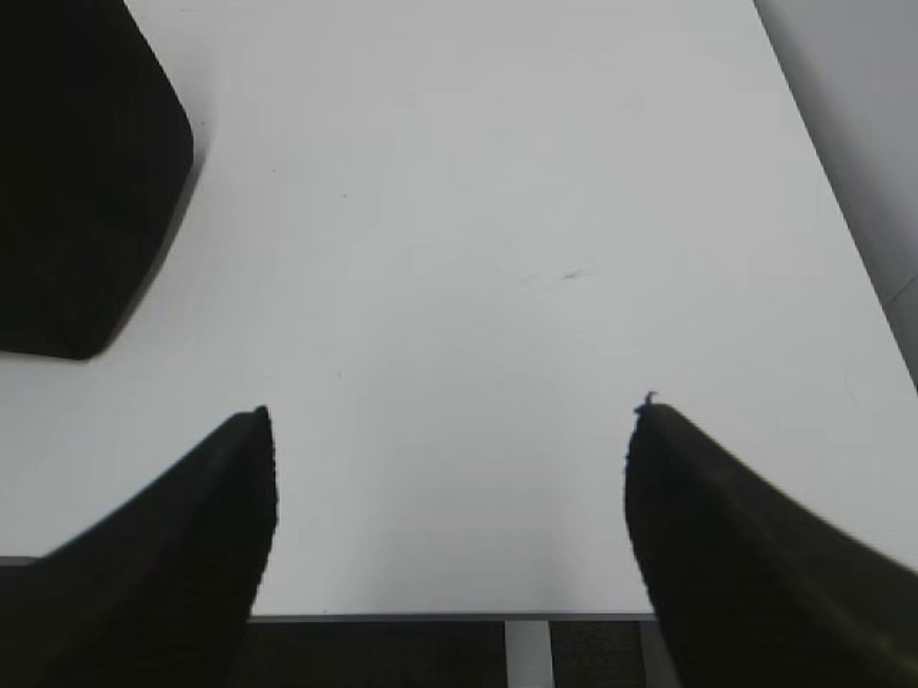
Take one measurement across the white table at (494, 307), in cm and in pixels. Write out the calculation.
True size: about 39.4 cm
Edge pixels: (141, 307), (879, 307)
Size in the image = 879 - 141 = 738 px
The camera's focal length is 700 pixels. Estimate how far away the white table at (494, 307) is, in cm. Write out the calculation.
Distance = focal length * true size / size in the image = 700 * 39.4 / 738 = 37.4 cm
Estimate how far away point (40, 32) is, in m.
0.278
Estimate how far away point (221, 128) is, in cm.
43.0
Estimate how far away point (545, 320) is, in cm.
37.2
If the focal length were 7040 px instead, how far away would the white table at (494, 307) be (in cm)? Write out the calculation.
Distance = focal length * true size / size in the image = 7040 * 39.4 / 738 = 375.8 cm
